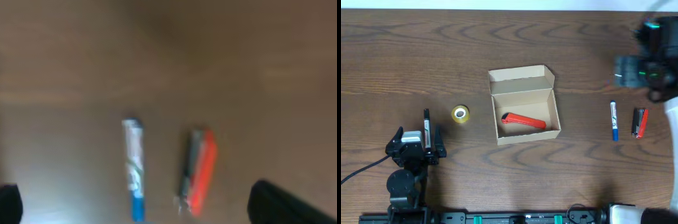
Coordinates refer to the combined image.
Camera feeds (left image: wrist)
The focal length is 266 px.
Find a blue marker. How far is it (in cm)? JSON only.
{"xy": [134, 167], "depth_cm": 37.0}
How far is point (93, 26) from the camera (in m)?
0.383
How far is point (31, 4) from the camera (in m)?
0.374
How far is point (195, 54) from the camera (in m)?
0.397
